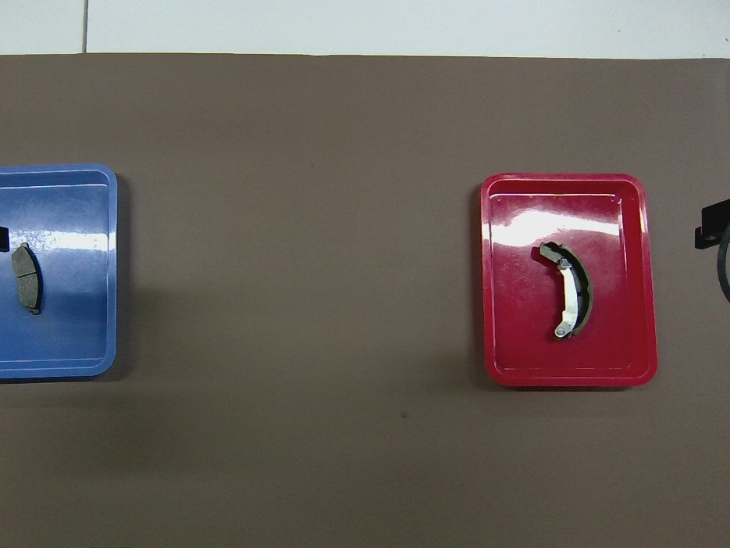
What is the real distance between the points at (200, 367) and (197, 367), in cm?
0.4
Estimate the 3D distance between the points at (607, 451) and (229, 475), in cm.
58.4
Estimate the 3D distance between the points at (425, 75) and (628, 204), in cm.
38.8
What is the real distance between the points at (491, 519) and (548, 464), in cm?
12.1
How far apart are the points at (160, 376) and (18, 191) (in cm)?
38.1
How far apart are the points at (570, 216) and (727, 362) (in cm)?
33.3
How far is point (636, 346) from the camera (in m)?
0.834
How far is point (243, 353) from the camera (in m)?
0.844
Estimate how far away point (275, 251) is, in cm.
86.6
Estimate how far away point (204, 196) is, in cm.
87.9
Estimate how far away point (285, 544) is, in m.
0.812
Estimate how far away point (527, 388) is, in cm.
83.4
